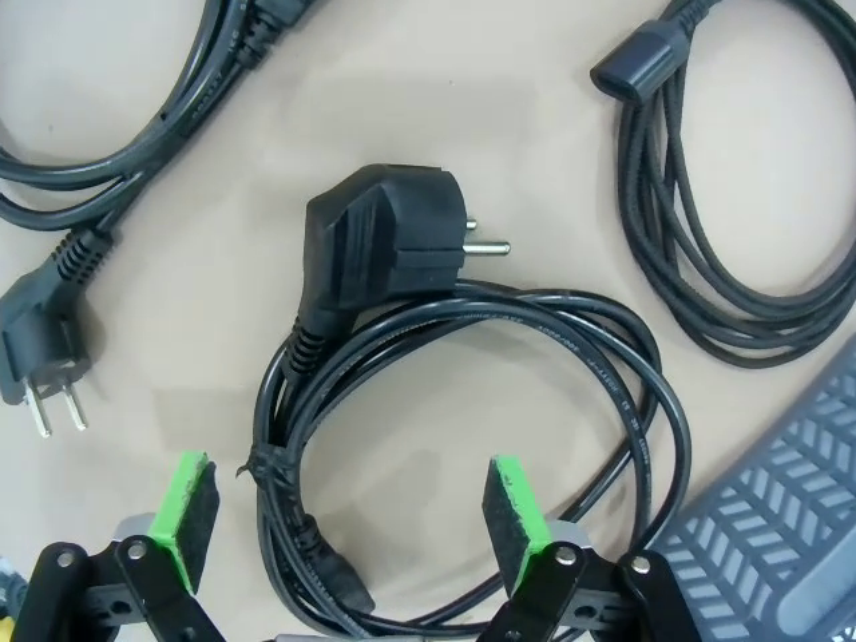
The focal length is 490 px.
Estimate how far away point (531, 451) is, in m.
0.176
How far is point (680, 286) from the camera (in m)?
0.154
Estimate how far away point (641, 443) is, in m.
0.168
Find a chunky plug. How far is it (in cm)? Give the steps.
Pixel: (387, 248)
Edge pixels: (304, 278), (463, 202)
Apparent size = sqrt((463 - 304)^2 + (278 - 202)^2) = 176 px
Physical size: about 4.6 cm
Depth = focal length * physical size / apparent size = 490 * 4.6 / 176 = 12.8 cm
